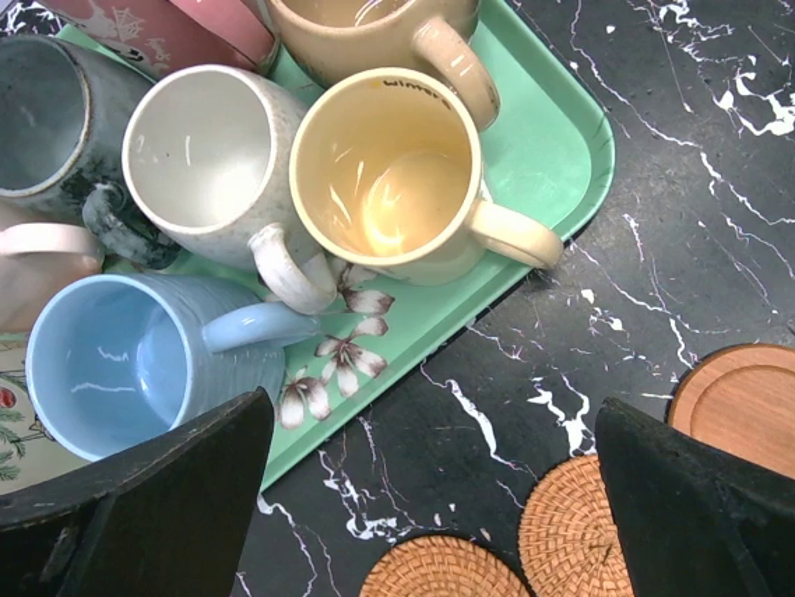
**Question:** Horizontal position check: is the light blue mug at (134, 355) right or left of the tan mug at (386, 167) in the image?
**Answer:** left

**Question:** Moving the white mug at (210, 136) toward the tan mug at (386, 167): is that a move to the left or to the right in this view?
**Answer:** right

**Question:** If the robot picked up the light blue mug at (134, 355), which horizontal direction would it need to carry it to reach the green tray at (551, 143)?
**Answer:** right

